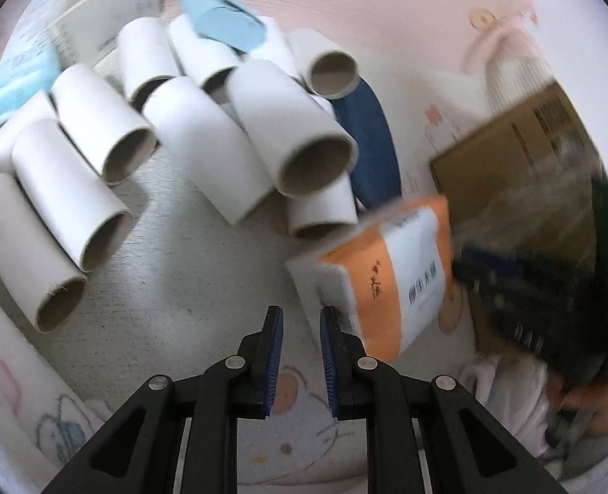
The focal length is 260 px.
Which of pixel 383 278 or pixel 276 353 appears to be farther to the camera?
pixel 383 278

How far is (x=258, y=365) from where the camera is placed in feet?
0.250

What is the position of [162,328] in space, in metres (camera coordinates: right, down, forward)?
(-0.081, 0.046, 0.125)

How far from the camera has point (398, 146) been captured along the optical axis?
248 millimetres

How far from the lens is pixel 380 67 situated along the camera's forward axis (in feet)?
0.958

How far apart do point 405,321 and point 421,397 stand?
0.063m

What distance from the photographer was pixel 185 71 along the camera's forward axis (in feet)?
0.454

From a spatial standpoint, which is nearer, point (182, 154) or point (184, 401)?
point (184, 401)

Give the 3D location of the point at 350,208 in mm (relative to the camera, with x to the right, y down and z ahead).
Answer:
(28, -24, 154)

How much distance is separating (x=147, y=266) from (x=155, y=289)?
1.5cm

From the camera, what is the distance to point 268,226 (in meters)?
0.167

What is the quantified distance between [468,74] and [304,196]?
0.543 m

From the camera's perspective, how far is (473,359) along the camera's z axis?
224 mm

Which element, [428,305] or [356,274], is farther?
[428,305]

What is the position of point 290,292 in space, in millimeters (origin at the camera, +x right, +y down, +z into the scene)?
(-9, 29, 162)

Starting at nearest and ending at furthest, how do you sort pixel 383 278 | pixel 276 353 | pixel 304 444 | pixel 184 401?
pixel 184 401, pixel 276 353, pixel 383 278, pixel 304 444

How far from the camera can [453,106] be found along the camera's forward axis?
358 millimetres

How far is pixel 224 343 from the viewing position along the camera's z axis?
0.451ft

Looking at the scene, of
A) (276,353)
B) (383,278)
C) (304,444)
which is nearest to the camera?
(276,353)

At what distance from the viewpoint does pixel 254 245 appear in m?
0.160

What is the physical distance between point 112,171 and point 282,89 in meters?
0.114

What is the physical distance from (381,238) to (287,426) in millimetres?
133
